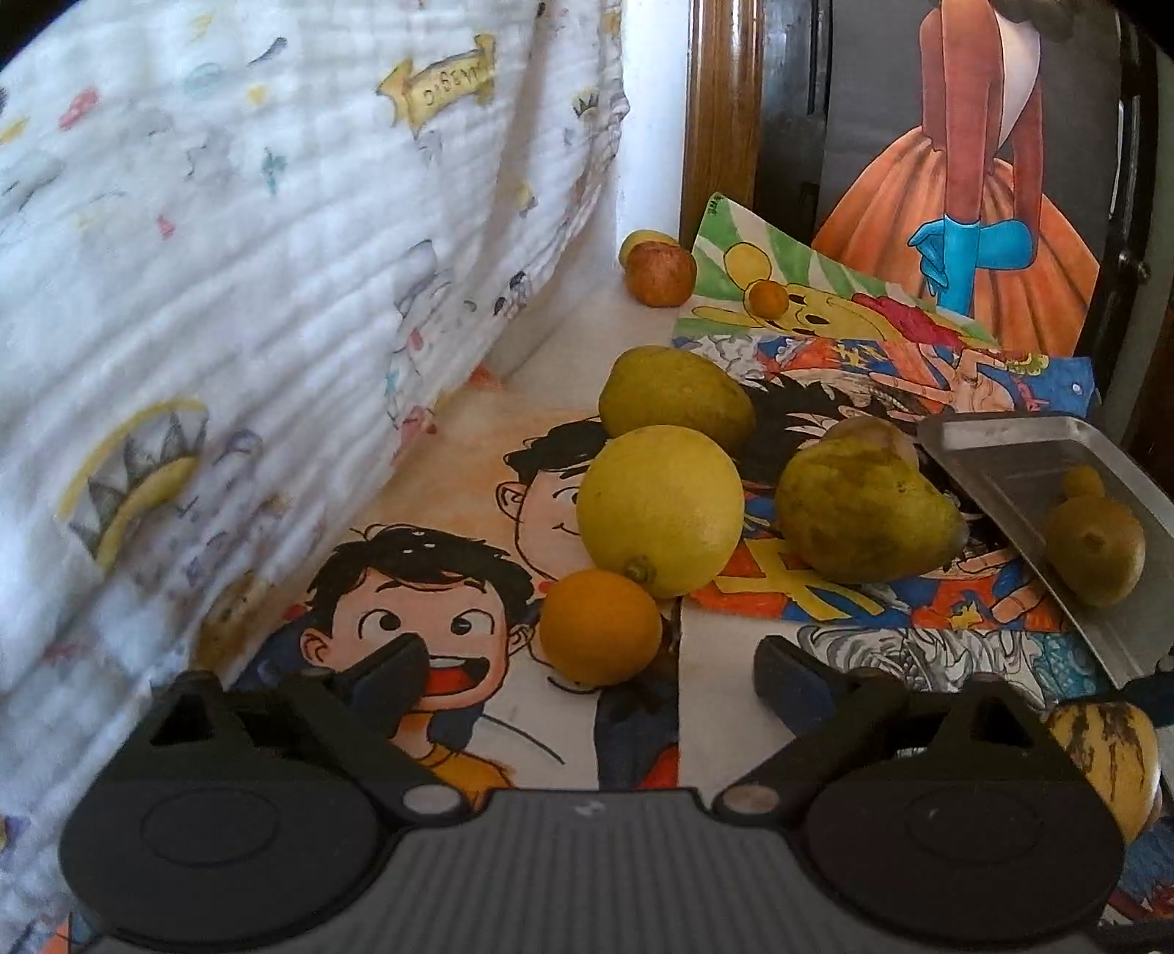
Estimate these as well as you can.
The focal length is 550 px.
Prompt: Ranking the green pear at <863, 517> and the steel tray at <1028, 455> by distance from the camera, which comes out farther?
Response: the steel tray

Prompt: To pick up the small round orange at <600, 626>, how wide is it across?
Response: approx. 0.036 m

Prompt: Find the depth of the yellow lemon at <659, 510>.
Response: approx. 0.162 m

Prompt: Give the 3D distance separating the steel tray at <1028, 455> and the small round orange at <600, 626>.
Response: approx. 0.327 m

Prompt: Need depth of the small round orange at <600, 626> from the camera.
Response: approx. 0.146 m

